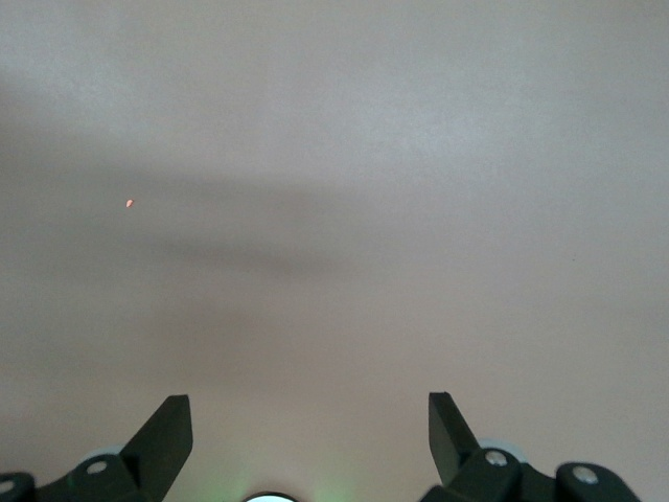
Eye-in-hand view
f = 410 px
**How far does the camera sit from the spot at pixel <31, 421>? Tell me briefly.**
Roughly 69.5 centimeters from the viewpoint.

**Depth of the spot at pixel <451, 280> from the viewer? Tell me briefly.**
Roughly 59.9 centimeters from the viewpoint.

**Could you figure out which of the spot at pixel <176, 32> and the spot at pixel <351, 446> is farther away? Answer in a sentence.**
It would be the spot at pixel <351, 446>.

